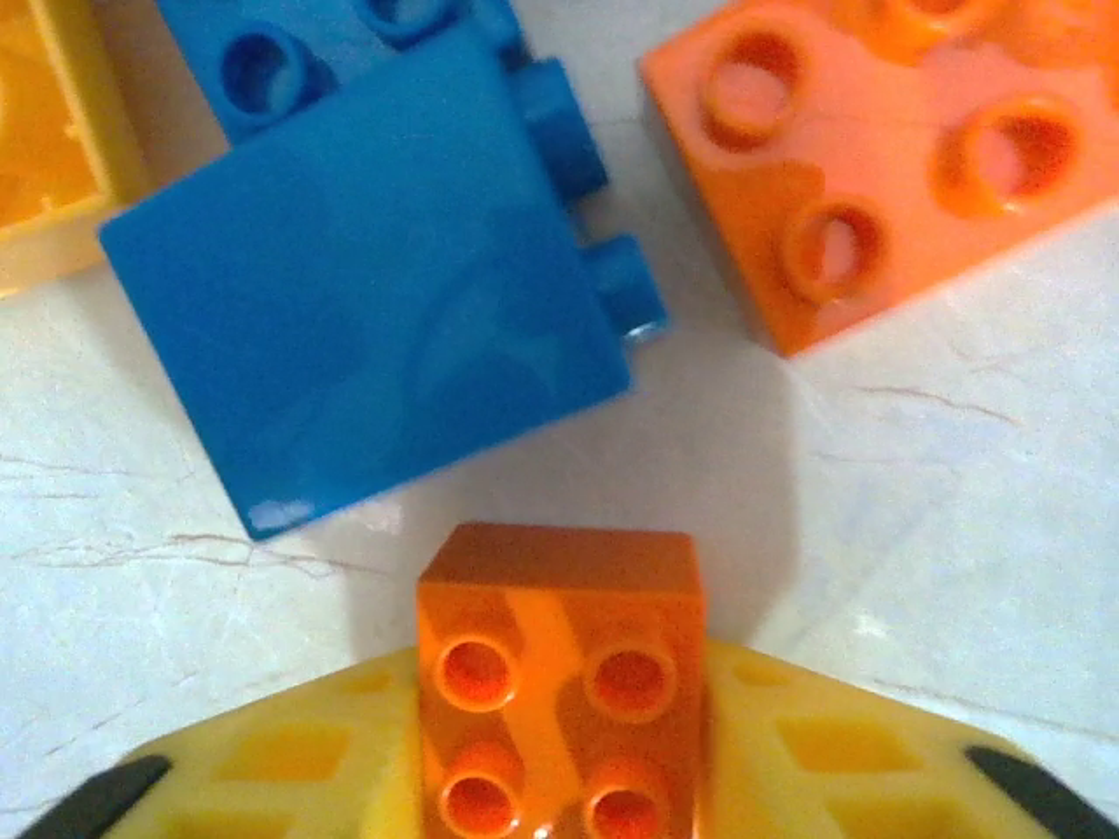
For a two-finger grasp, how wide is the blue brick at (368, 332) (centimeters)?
3.1 centimeters

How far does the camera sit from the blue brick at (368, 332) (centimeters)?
5.8 centimeters

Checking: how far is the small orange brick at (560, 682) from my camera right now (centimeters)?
7.2 centimeters

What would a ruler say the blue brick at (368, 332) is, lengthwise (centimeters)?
4.5 centimeters

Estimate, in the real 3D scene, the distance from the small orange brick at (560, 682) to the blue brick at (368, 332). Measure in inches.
1.6 inches

